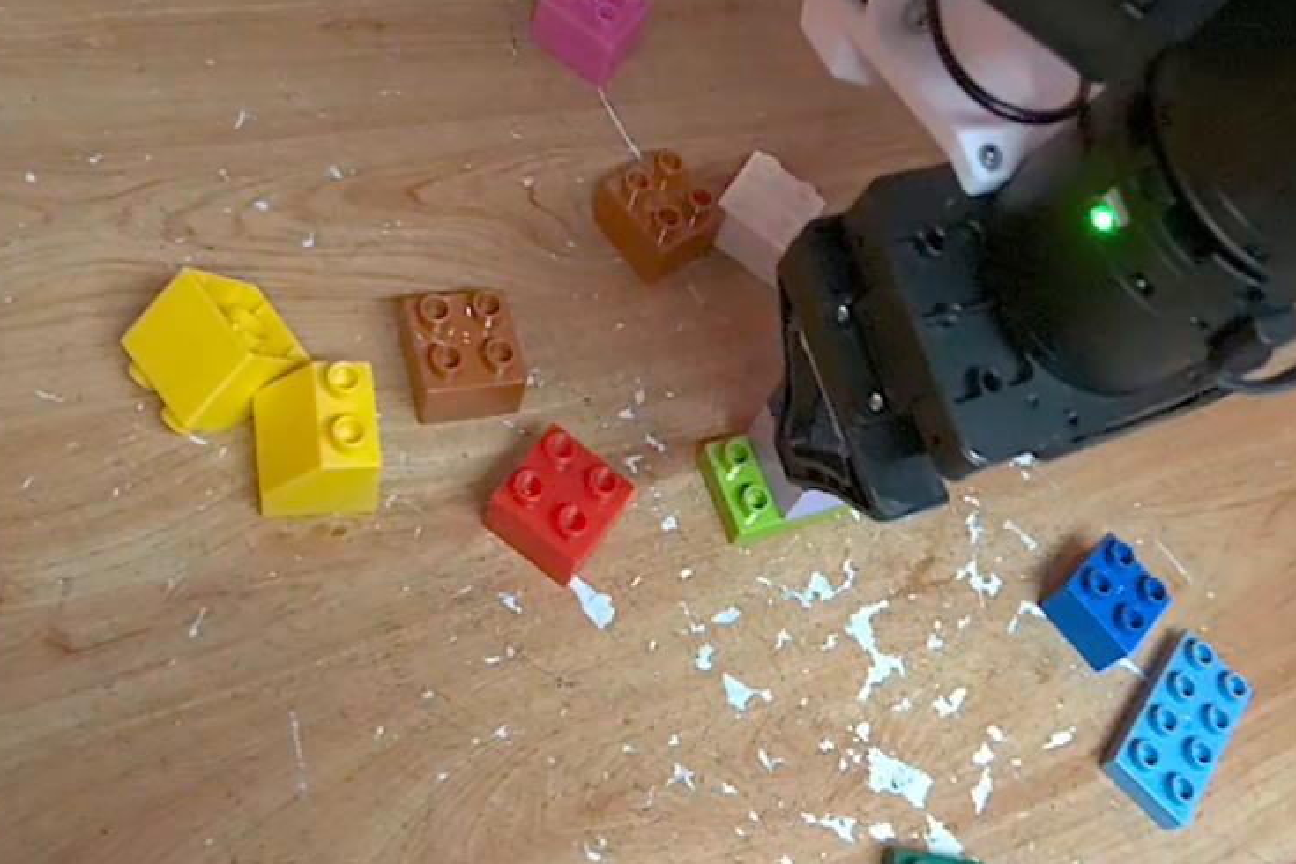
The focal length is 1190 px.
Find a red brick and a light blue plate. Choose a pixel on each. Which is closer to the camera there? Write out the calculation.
Red brick: at (559, 494), depth ≈ 35.6 cm
Light blue plate: at (1184, 727), depth ≈ 41.5 cm
Comparison: 35.6 < 41.5
Answer: red brick
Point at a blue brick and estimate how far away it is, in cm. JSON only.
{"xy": [1106, 600], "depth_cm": 41.4}
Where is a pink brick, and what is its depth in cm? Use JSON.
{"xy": [589, 14], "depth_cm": 43.0}
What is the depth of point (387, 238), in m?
0.389
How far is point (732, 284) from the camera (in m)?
0.430
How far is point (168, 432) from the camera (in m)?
0.341
